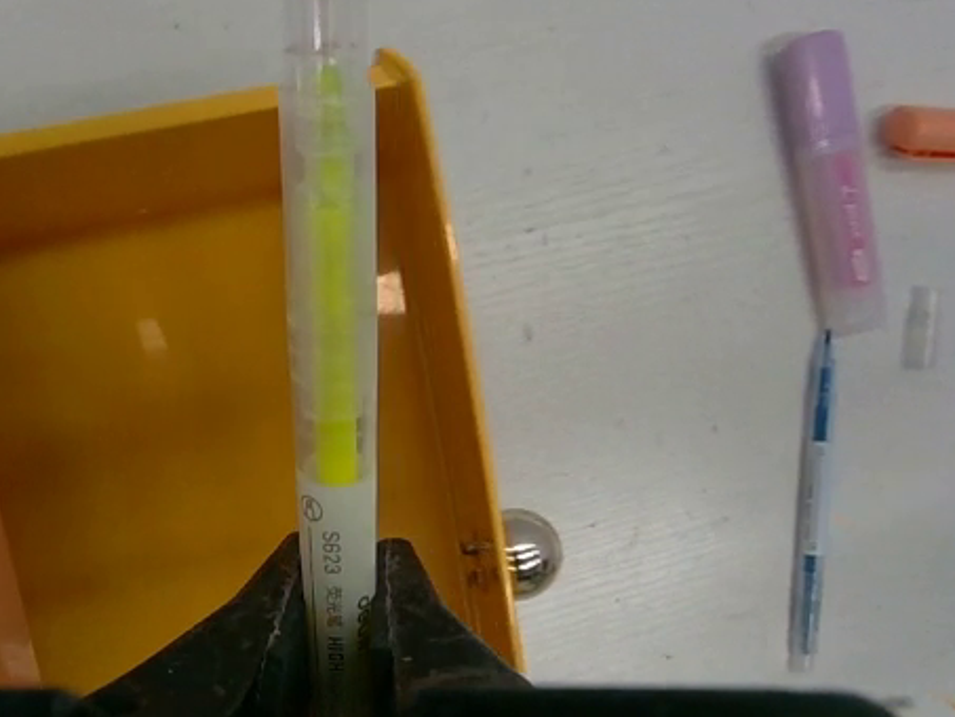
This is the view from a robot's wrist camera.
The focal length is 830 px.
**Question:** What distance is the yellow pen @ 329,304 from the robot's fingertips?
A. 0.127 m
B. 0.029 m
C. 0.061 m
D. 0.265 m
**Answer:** C.

